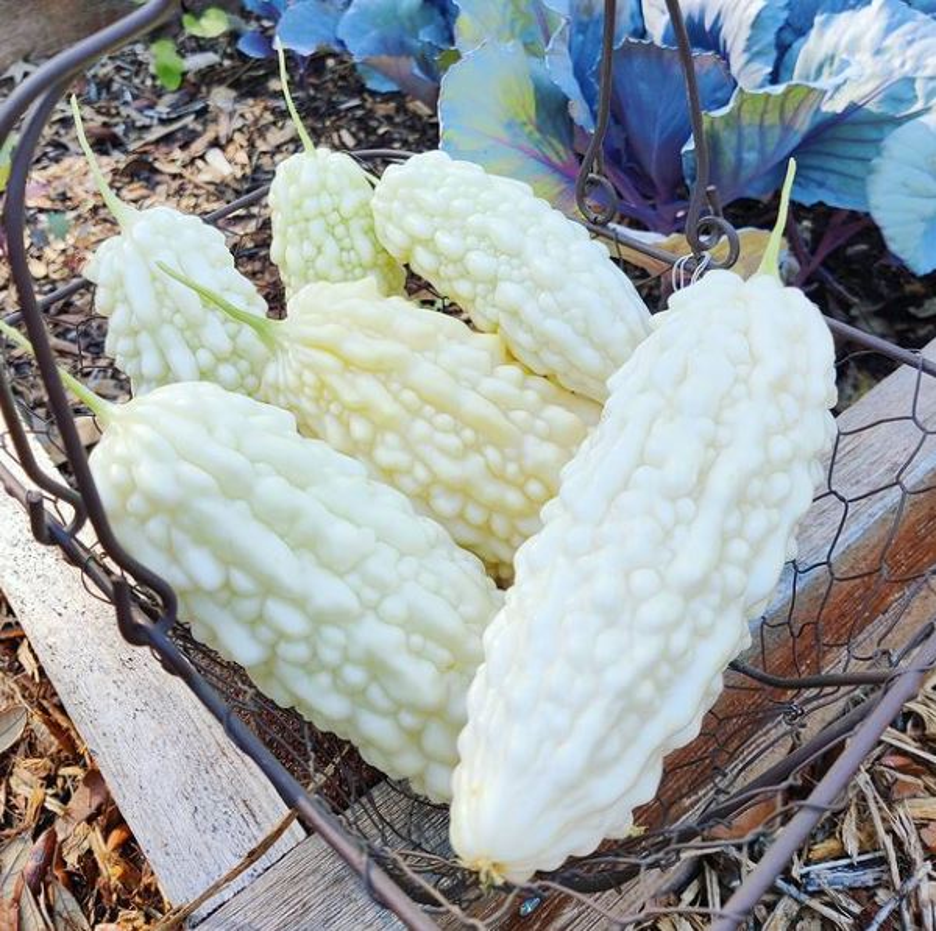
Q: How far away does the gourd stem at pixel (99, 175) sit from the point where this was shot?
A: Measured from the camera, the gourd stem at pixel (99, 175) is 52.9cm away.
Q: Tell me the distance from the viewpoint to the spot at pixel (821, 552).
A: From the lens, the spot at pixel (821, 552) is about 56.9cm away.
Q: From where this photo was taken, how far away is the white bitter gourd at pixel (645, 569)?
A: In camera coordinates, the white bitter gourd at pixel (645, 569) has a depth of 42.3cm.
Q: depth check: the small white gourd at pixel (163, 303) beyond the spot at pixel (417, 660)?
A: yes
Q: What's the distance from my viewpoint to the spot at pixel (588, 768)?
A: The photo places the spot at pixel (588, 768) at a depth of 41.0cm.
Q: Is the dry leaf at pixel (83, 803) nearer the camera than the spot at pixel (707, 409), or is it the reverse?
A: Between the dry leaf at pixel (83, 803) and the spot at pixel (707, 409), the lens is nearest to the spot at pixel (707, 409).
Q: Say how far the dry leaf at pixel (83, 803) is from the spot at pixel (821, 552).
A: The Euclidean distance from the dry leaf at pixel (83, 803) to the spot at pixel (821, 552) measures 28.5cm.
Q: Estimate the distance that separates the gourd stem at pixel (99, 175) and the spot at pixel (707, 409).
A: The straight-line distance between the gourd stem at pixel (99, 175) and the spot at pixel (707, 409) is 21.8cm.
